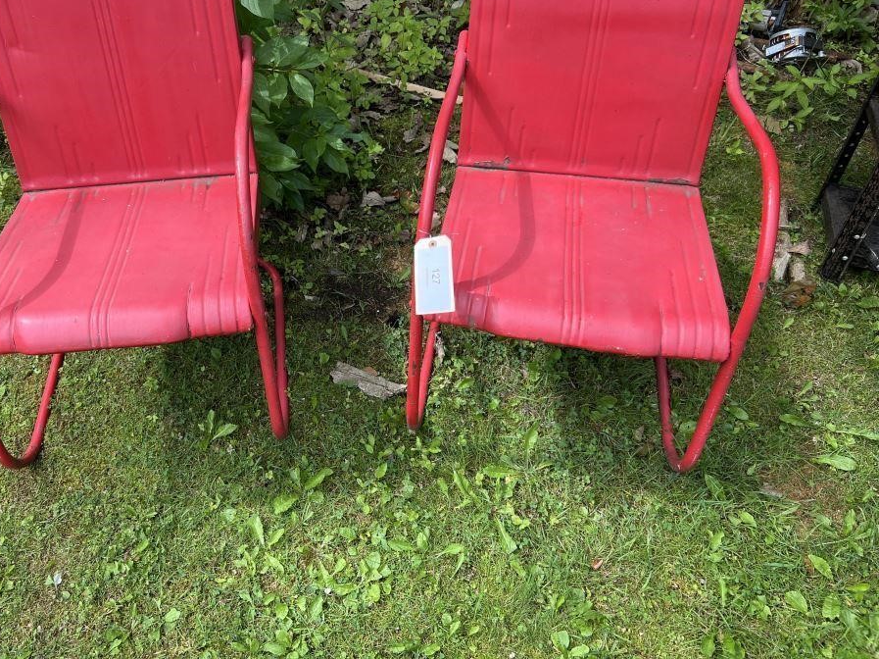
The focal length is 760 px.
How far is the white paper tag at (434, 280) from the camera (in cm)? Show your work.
Edge pixels: (430, 236), (435, 314)
Physical size ≈ 18.1 cm
Size in the image = sqrt((435 - 430)^2 + (314 - 236)^2) = 78 px
Distance from the camera = focal length * physical size / size in the image = 760 * 18.1 / 78 = 176.4 cm
